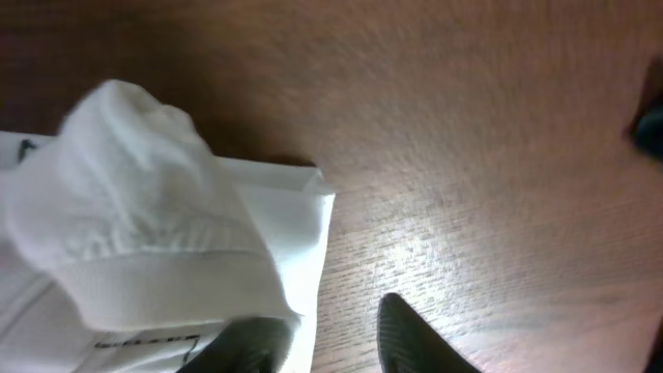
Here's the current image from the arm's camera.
distance from camera to the spot at pixel (x=404, y=128)? (in inches) Number only. 4.9
distance from camera to the spot at pixel (x=492, y=143)? (in inches) Number only. 5.3
distance from camera to the spot at pixel (x=483, y=316)? (in inches) Number only. 6.6
distance from camera to the spot at pixel (x=103, y=41)? (in inches) Number only. 3.7
distance from camera to the spot at pixel (x=606, y=207)? (in inches) Number only. 6.4
distance from camera to the spot at pixel (x=607, y=273)? (in inches) Number only. 7.1
Tell me the distance between the camera and the spot at pixel (x=325, y=87). (in inches) Number only. 4.4
Can you estimate how far the spot at pixel (x=607, y=273) is from the spot at pixel (x=325, y=87)? (in inches) Number only. 7.2
